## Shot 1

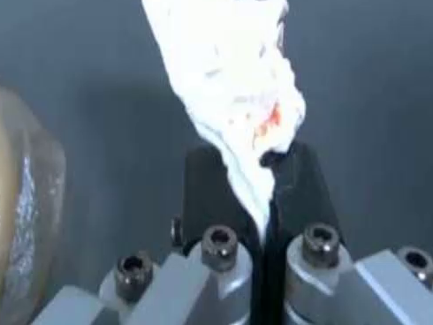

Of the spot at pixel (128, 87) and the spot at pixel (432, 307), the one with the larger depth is the spot at pixel (128, 87).
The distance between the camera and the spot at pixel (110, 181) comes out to 15.8cm.
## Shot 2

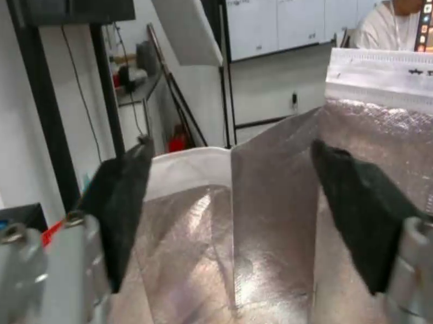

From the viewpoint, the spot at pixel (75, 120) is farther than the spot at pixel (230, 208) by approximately 77.7cm.
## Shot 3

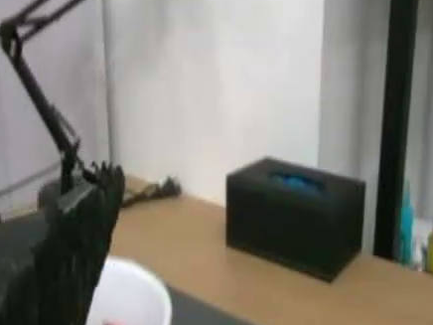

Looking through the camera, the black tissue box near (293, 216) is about 73.4cm away.
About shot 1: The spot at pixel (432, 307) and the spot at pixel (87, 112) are 13.5cm apart.
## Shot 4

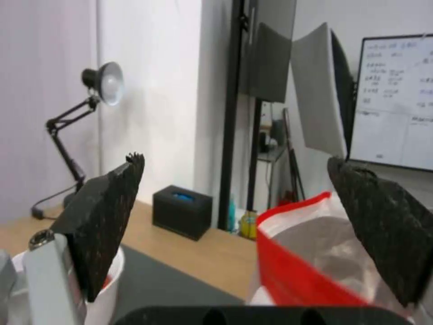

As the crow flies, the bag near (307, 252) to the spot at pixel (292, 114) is 262.3cm.
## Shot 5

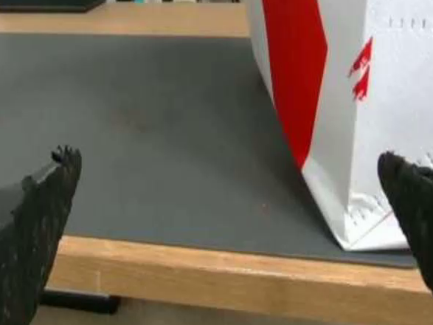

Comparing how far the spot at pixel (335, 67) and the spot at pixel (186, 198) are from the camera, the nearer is the spot at pixel (335, 67).
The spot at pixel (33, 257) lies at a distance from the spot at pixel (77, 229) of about 15.4cm.
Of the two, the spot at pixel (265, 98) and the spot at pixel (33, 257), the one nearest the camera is the spot at pixel (33, 257).
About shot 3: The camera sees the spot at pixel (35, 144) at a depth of 127.9cm.
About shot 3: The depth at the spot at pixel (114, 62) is 111.8cm.
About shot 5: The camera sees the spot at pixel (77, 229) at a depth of 23.8cm.
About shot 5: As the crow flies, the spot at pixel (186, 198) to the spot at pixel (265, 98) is 17.2cm.
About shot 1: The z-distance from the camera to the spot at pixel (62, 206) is 15.3cm.
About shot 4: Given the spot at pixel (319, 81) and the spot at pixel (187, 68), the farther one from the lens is the spot at pixel (319, 81).
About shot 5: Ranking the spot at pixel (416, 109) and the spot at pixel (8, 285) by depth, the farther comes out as the spot at pixel (416, 109).
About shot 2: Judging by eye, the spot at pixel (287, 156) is 25.5cm from the camera.
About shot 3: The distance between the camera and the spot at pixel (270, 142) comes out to 89.3cm.
